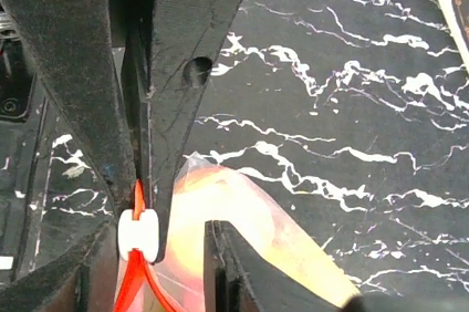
How far into the scene is the white slider, counting from the camera? Measure in inches. Roughly is fine. Format: JSON
Answer:
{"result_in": 6}
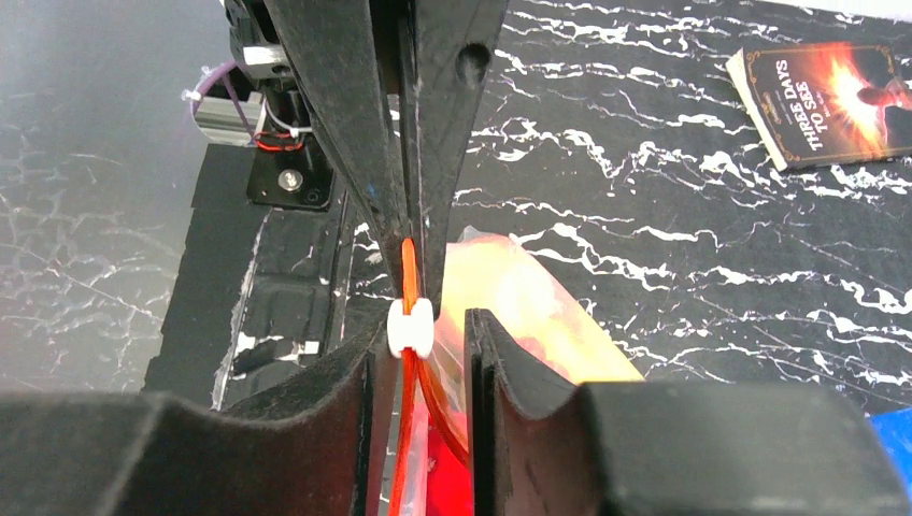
How far into the scene is the white slider, counting from the camera? Measure in inches. Roughly is fine. Format: JSON
Answer:
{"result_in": 5}
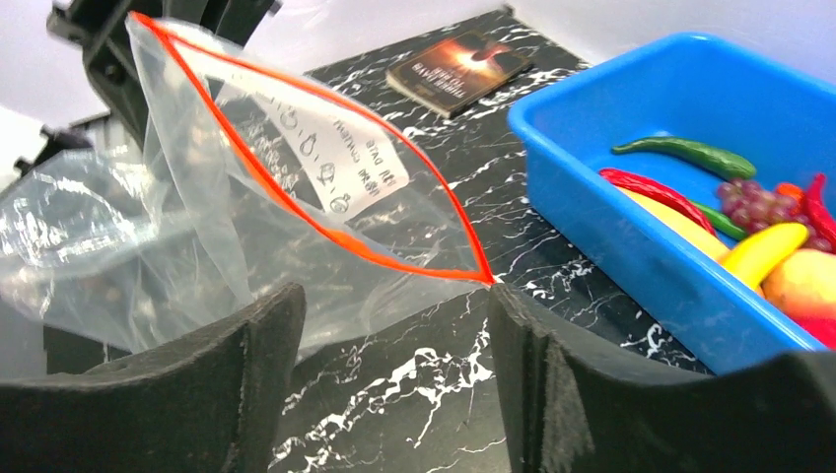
How far into the scene is the red chili at column 640, row 184, counting from the camera? Measure in inches. Roughly is fine. Format: JSON
Answer:
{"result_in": 19}
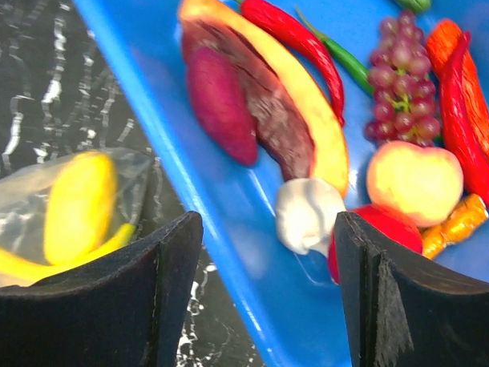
How far into the scene is the food at column 414, row 175, counting from the camera? Measure in inches. Roughly is fine. Format: JSON
Answer:
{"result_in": 11}
